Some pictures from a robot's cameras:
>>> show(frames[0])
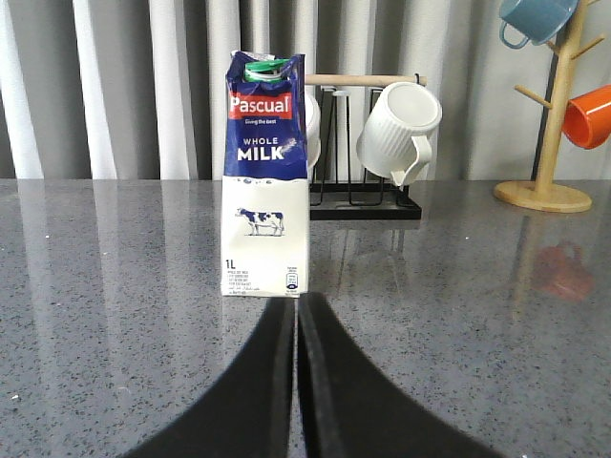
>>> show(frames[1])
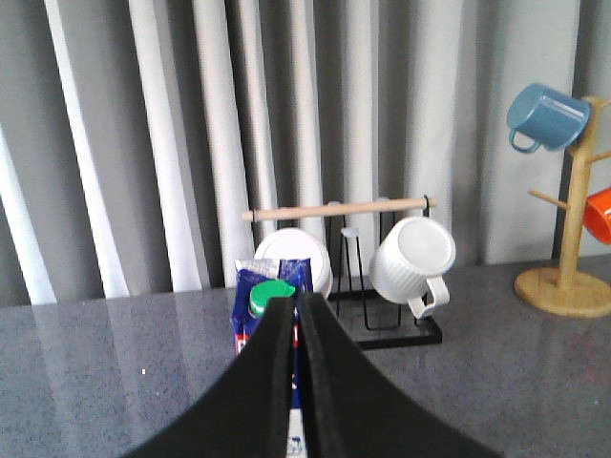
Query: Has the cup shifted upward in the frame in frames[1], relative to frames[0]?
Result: No
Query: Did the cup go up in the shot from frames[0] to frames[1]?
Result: No
